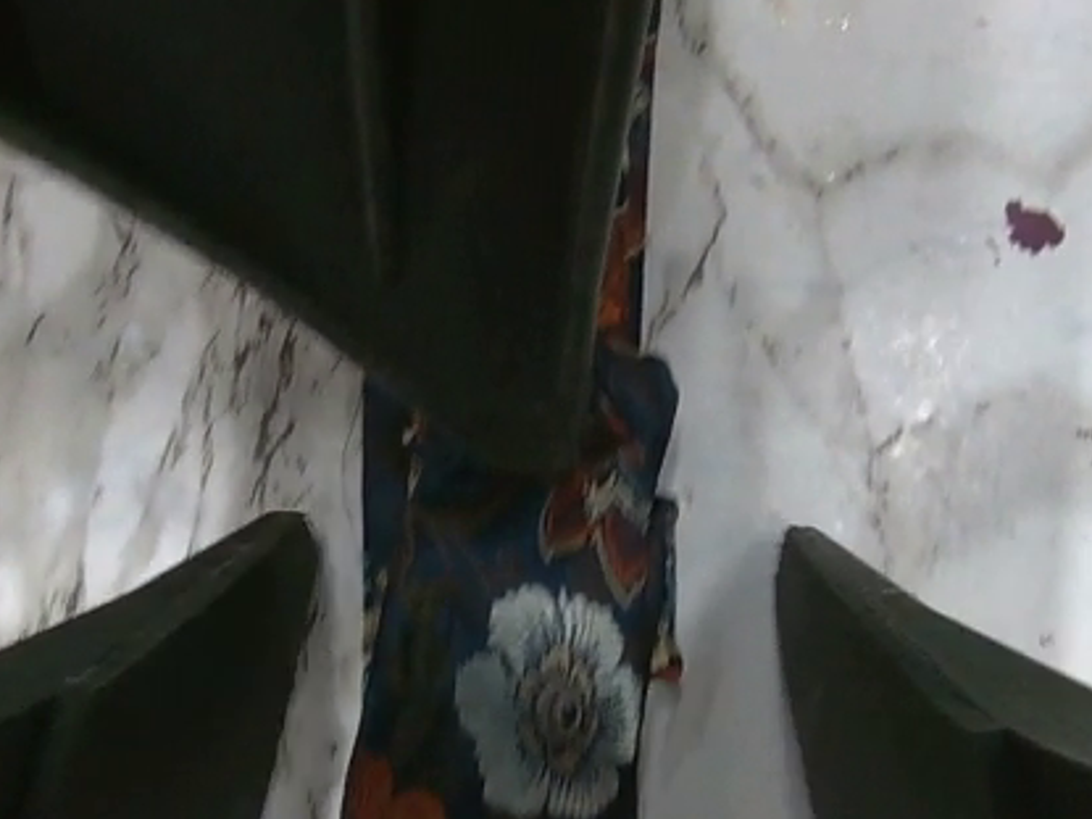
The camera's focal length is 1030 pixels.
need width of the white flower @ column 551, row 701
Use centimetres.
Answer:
2.2 centimetres.
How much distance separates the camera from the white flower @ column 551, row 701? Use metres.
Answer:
0.121 metres.
